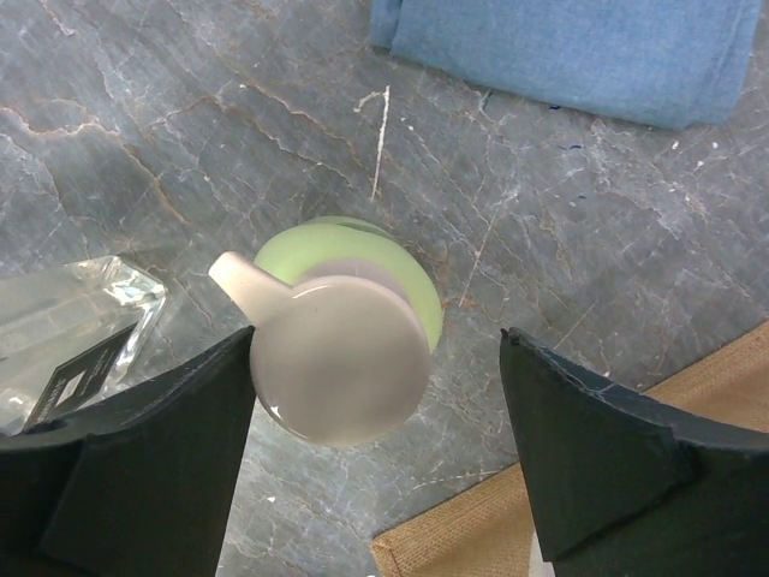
**Question:** Still short of the blue cloth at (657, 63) after the jaws advance 30 centimetres straight ahead? Return JSON.
**Answer:** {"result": false}

**Question:** For alignment with the blue cloth, would you move the gripper left or right? Return JSON.
**Answer:** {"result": "right"}

